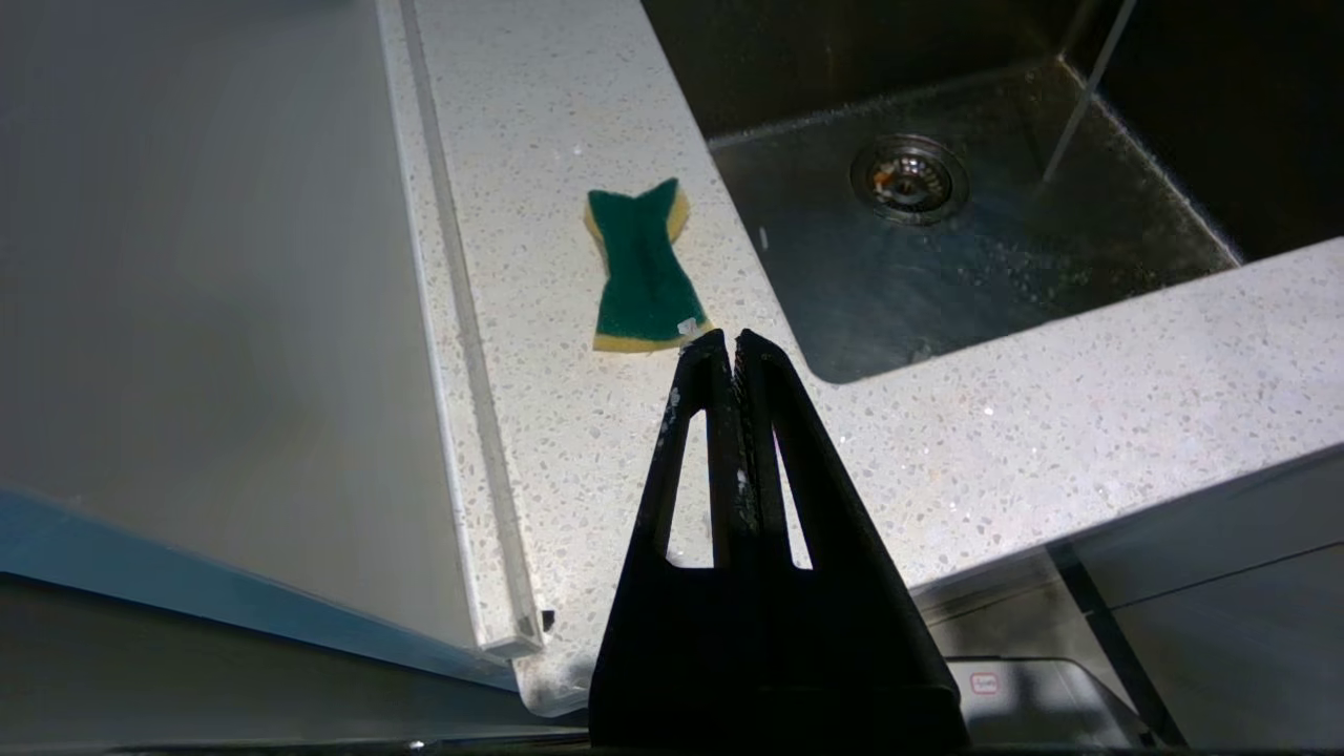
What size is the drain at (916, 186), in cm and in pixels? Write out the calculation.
Real span ≈ 10.8 cm
Endpoints: (872, 143), (946, 216)
Apparent span = √((946 - 872)² + (216 - 143)²) = 104 px
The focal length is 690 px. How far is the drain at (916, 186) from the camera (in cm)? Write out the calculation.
Depth = focal length · real span / apparent span = 690 · 10.8 / 104 = 71.7 cm
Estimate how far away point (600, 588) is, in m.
0.305
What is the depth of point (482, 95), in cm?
44.9
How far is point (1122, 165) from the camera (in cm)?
67.5
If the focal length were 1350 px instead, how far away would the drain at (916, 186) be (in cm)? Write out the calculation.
Depth = focal length · real span / apparent span = 1350 · 10.8 / 104 = 140.2 cm
